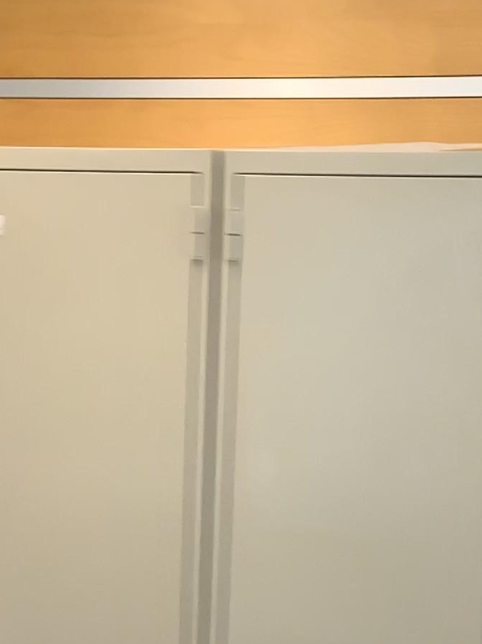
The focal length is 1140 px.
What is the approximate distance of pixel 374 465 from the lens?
6.28 feet

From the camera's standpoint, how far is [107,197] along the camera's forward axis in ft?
6.71

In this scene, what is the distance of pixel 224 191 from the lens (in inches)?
78.1

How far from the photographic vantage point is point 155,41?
8.40 ft

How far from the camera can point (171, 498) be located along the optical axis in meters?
2.02

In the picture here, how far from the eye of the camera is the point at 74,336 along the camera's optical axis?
2.07 m

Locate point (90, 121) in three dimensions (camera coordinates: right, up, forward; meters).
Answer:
(-0.33, 0.44, 2.61)

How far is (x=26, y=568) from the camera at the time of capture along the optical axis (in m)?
2.10

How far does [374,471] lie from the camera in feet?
6.28

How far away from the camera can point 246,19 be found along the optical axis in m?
2.50

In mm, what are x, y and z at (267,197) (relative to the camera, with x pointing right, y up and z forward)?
(46, 211, 1963)

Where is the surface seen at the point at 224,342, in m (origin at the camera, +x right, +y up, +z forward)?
(-0.03, -0.04, 1.99)
